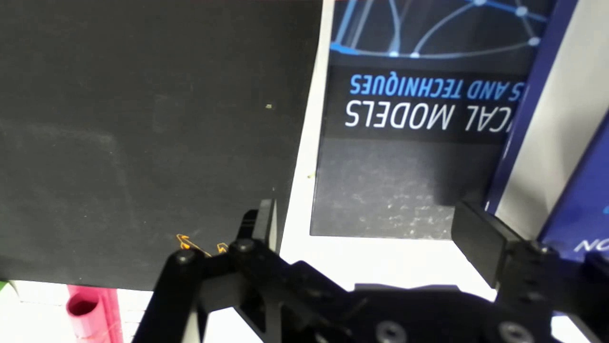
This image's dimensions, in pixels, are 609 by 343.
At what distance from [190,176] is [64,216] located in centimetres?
10.5

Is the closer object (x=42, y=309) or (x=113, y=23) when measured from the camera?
(x=113, y=23)

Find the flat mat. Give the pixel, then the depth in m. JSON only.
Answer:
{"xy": [142, 142], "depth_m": 0.192}

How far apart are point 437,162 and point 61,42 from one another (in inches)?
7.21

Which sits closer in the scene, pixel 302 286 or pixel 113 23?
pixel 302 286

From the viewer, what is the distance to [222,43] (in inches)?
6.13

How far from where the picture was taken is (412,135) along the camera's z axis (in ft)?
0.433

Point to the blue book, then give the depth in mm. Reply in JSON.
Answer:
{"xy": [583, 209], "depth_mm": 116}

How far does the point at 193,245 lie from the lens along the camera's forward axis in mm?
255

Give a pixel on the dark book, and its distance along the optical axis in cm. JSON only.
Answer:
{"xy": [404, 181], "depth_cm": 14.8}

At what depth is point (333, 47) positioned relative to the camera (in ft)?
0.359

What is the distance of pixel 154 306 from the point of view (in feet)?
0.276

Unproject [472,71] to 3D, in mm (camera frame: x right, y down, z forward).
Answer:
(61, -35, 115)

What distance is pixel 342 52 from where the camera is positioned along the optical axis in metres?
0.110

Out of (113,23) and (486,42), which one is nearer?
(486,42)

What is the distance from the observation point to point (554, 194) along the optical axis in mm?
119

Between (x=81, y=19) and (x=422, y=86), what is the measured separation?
0.500 ft

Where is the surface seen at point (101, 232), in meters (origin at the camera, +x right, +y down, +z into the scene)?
(-0.149, 0.046, 0.244)

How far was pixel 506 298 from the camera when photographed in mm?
85

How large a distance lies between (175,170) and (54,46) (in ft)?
0.284
